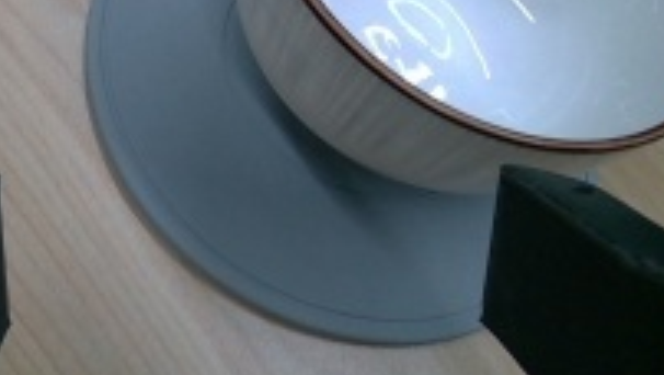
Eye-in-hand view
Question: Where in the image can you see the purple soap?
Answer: I can't spot any purple soap.

Question: Distance of the saucer at (185, 162) from camera < 40 centimetres? True or false?
Answer: True

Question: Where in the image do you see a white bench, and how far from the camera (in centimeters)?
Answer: I can't spot any white bench.

